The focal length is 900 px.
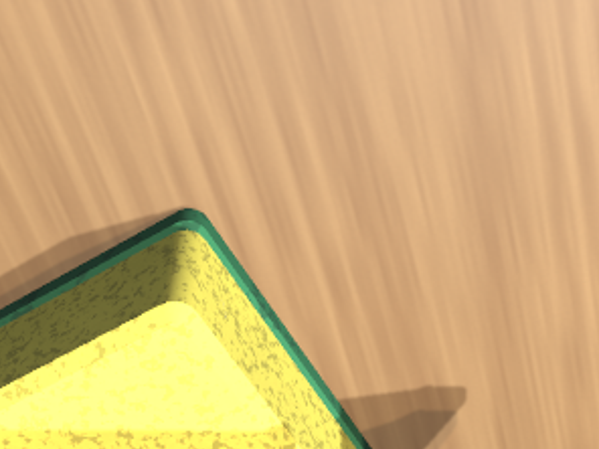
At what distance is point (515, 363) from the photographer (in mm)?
155

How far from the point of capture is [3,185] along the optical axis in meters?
0.14

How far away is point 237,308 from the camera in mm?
131

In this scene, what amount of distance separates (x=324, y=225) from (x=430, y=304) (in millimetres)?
23

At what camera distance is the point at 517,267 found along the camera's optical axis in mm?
146

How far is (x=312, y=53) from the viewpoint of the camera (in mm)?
128

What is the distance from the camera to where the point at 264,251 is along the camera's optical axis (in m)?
0.14

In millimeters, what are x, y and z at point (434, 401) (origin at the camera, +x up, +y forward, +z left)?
(-31, 158, -23)

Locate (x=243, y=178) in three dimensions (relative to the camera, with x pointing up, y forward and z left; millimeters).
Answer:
(7, 137, 8)

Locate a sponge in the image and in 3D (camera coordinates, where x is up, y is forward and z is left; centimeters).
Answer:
(94, 411), at (-2.5, 12.0, 2.8)

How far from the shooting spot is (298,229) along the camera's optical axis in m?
0.14

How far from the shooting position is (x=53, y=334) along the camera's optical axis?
12.5cm
